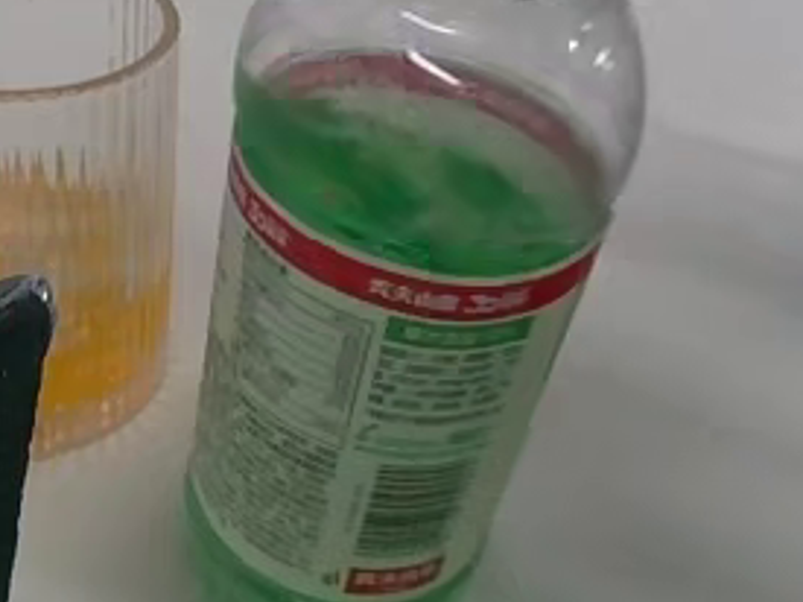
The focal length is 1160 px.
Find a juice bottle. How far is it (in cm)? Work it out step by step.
Position in the image: (442, 92)
Edges: (241, 43), (640, 113)
Apparent size = sqrt((640 - 241)^2 + (113 - 43)^2) = 405 px
True size: about 6.4 cm
Distance from the camera = focal length * true size / apparent size = 1160 * 6.4 / 405 = 18.3 cm
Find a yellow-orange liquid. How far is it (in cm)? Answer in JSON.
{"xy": [91, 238], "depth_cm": 24.5}
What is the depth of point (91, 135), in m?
0.232
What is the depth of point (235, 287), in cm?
20.0
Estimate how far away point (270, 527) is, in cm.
21.7
